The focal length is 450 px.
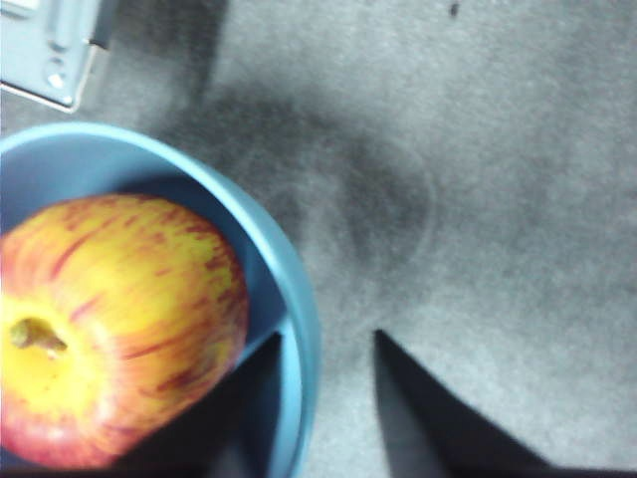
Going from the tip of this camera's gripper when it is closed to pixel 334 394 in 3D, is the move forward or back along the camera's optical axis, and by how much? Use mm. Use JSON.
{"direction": "forward", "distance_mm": 35}

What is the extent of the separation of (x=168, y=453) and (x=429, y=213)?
10.2 cm

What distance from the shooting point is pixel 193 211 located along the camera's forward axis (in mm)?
135

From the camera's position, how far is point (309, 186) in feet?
0.500

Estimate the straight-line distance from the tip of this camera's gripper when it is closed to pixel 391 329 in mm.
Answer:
34

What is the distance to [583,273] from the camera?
13.4 cm

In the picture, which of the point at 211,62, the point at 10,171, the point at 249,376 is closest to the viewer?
the point at 249,376

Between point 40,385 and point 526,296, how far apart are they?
0.440 feet

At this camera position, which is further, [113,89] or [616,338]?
[113,89]

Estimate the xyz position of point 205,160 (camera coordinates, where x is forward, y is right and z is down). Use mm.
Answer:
(161, -43, -28)

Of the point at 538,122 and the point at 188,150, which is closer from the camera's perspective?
the point at 538,122

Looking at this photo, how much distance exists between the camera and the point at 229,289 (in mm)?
126

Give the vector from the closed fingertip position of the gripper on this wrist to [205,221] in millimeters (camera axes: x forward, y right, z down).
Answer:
(10, -37, -34)

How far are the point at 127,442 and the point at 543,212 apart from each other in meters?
0.128

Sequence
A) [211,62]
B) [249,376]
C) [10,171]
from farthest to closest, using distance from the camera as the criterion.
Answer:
[211,62], [10,171], [249,376]

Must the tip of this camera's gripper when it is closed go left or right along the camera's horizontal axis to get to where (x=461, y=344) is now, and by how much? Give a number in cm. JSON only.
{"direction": "right", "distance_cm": 4.2}

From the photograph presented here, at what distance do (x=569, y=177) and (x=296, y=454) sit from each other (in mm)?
106

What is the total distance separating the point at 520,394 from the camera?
5.59 inches

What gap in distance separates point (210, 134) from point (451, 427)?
0.125 metres

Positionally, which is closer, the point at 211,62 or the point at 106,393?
the point at 106,393

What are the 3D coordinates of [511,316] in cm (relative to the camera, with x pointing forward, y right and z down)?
(14.0, 5.7, 2.4)

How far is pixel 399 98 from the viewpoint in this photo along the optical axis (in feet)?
0.464

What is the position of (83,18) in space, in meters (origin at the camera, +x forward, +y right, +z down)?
(0.119, -0.064, -0.058)

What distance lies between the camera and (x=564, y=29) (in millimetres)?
128

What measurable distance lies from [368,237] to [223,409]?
81 mm

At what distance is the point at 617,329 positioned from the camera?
0.436 ft

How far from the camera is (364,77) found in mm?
144
